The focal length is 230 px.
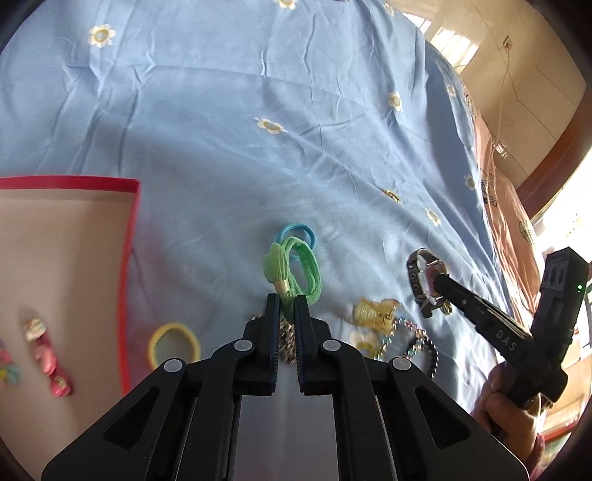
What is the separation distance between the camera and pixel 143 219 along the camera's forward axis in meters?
0.17

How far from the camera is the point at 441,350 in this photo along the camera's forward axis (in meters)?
0.20

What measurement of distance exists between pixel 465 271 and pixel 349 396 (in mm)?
372

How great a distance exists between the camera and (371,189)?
292 millimetres

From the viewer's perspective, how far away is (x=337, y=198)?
253 mm

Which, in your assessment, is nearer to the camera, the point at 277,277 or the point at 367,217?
the point at 277,277

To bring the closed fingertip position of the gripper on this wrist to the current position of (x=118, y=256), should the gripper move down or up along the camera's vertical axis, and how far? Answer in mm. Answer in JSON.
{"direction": "up", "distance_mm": 26}

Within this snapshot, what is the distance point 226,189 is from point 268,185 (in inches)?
1.69

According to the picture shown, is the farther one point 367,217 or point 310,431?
point 367,217

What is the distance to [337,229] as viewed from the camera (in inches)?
9.25

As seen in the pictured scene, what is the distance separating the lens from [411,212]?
334 millimetres

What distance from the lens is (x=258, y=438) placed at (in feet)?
0.35

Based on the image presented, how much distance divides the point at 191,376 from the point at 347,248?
7.63 inches

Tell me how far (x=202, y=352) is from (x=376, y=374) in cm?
11.1

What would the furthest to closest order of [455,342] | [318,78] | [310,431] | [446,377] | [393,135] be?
[393,135] → [318,78] → [455,342] → [446,377] → [310,431]

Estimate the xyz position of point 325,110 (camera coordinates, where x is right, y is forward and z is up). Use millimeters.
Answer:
(71, 354, 239)

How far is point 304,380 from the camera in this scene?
0.212 feet

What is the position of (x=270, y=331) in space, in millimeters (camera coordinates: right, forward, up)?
(-6, 88, -35)

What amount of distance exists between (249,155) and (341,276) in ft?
0.54

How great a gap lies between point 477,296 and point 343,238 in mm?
149

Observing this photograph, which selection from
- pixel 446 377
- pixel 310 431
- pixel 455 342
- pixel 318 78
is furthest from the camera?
pixel 318 78

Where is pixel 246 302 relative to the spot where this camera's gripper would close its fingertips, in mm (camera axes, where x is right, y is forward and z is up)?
(-29, 35, -9)

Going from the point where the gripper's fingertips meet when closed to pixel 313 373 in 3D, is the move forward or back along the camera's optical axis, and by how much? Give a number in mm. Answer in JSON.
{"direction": "back", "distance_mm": 64}

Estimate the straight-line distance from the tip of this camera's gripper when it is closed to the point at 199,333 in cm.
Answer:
6.3

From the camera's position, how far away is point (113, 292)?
12.0cm

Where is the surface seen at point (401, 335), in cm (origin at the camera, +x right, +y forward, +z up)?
(11.7, 19.6, -9.2)

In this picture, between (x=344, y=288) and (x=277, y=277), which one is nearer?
(x=277, y=277)
